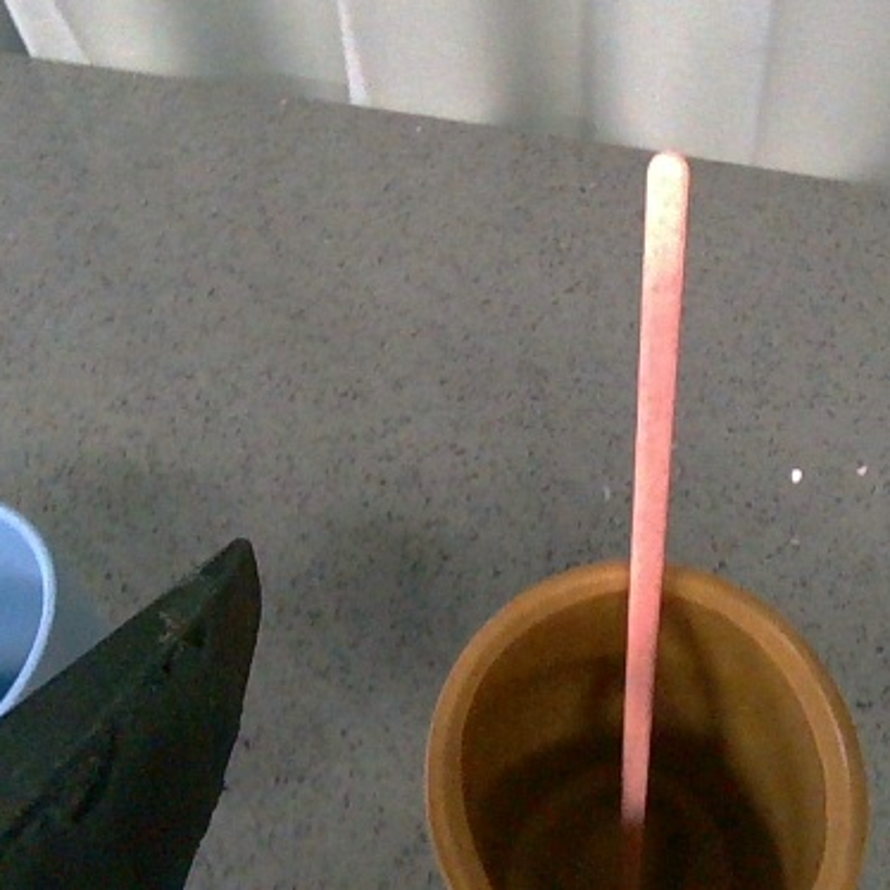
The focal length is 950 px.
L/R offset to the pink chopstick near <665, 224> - 1 cm to the right
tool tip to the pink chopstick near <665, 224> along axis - 7 cm
